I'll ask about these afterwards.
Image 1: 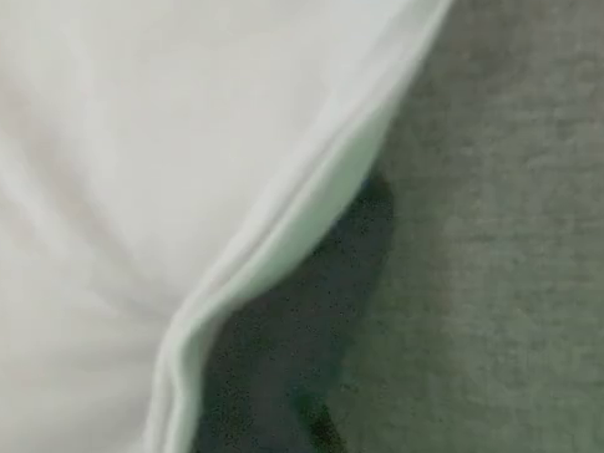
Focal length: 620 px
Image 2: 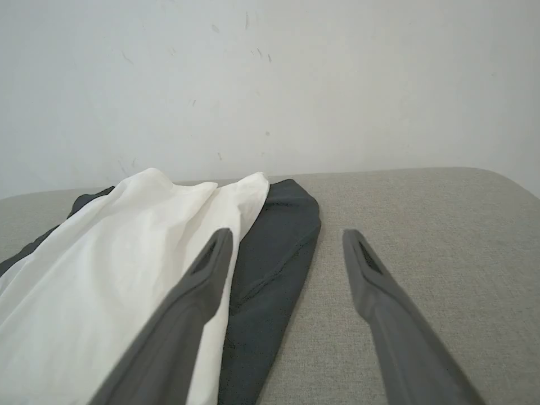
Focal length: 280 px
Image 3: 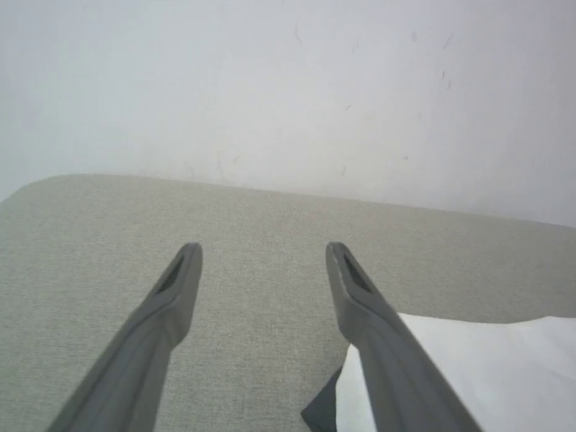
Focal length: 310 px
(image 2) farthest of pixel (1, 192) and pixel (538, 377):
pixel (1, 192)
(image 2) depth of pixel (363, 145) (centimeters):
62.0
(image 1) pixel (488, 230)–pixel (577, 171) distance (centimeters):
1.2
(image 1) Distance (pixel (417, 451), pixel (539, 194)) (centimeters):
3.6
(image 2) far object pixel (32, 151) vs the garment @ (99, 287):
pixel (32, 151)
